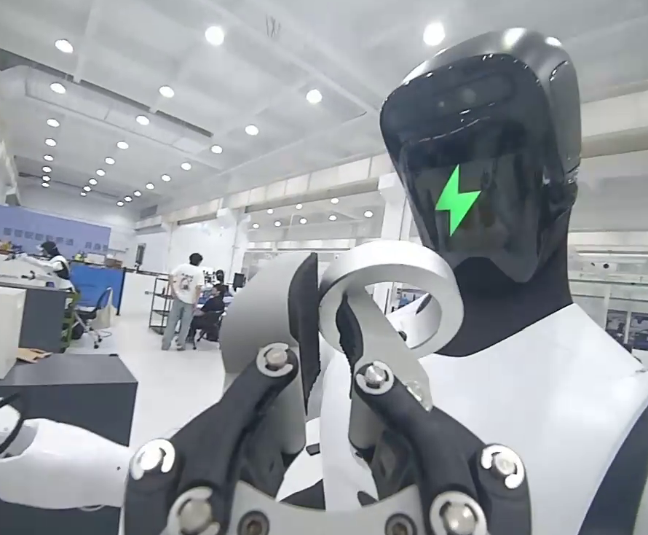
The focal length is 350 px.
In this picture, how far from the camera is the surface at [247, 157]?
7.4 metres
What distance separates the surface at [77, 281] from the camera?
4.2 metres
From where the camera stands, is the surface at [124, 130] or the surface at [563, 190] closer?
The surface at [563, 190]
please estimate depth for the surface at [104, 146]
7.1 metres
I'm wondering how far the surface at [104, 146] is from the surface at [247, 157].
2.9 metres
